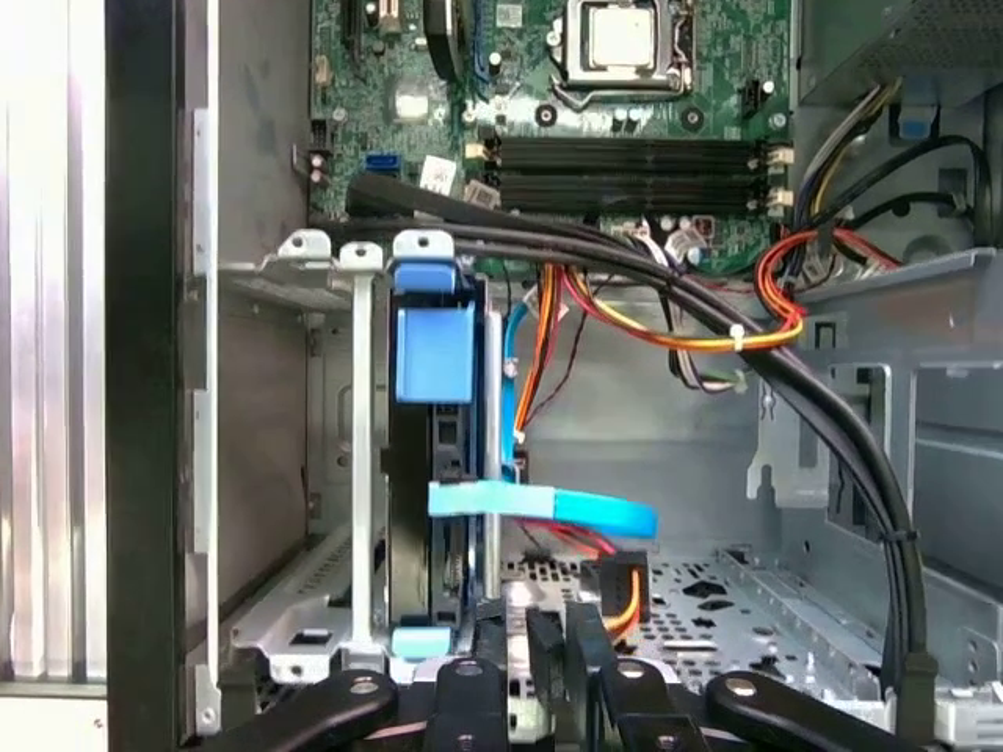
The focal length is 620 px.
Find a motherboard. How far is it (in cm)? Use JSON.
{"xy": [624, 116], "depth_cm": 31.3}
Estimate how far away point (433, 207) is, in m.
0.247
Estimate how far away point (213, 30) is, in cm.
16.6
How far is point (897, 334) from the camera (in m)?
0.228
